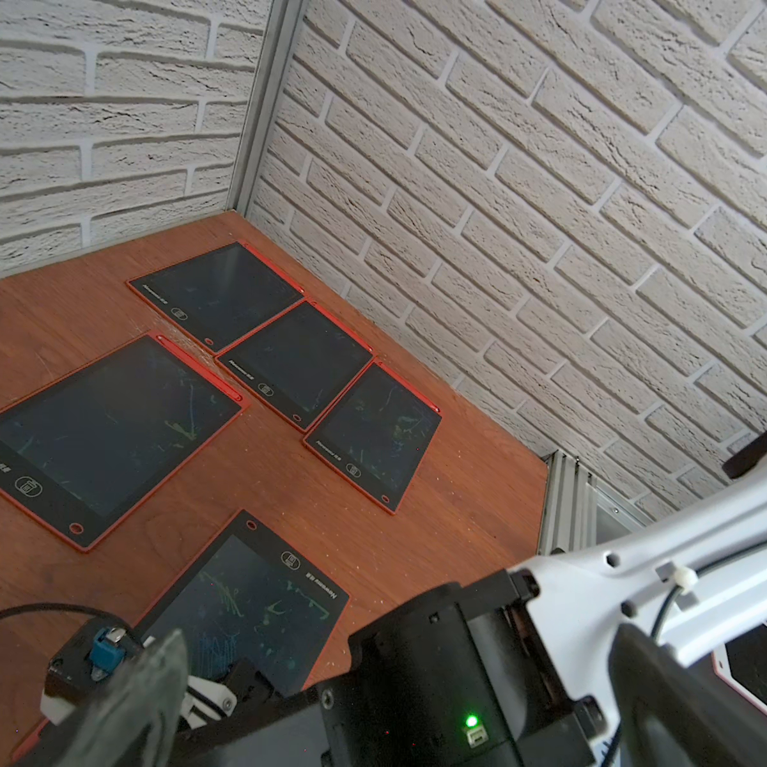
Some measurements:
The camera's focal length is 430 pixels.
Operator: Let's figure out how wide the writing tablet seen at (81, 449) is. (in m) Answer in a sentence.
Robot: The physical width of the writing tablet seen at (81, 449) comes out to 0.145 meters.
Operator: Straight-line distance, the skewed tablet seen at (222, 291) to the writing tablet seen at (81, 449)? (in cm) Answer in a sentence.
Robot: The vector from the skewed tablet seen at (222, 291) to the writing tablet seen at (81, 449) has a length of 28.1 centimeters.
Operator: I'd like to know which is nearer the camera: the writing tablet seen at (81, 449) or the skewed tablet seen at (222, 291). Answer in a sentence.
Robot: Between the writing tablet seen at (81, 449) and the skewed tablet seen at (222, 291), the lens is nearest to the writing tablet.
